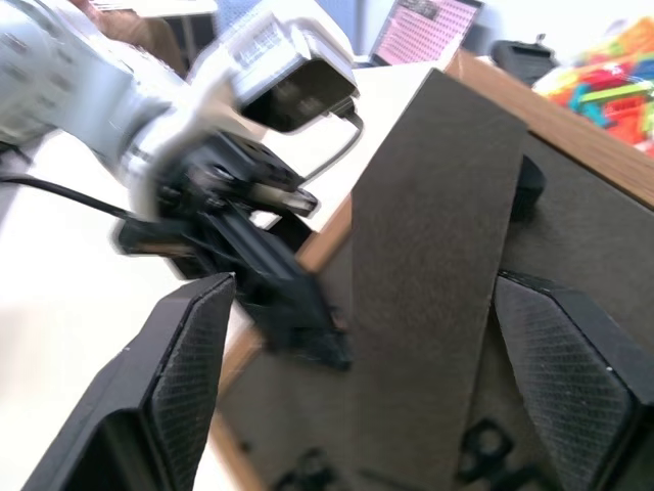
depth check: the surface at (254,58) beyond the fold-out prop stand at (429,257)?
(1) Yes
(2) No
1
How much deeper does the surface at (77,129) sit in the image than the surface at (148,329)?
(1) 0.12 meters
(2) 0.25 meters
1
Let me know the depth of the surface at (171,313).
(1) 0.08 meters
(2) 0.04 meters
1
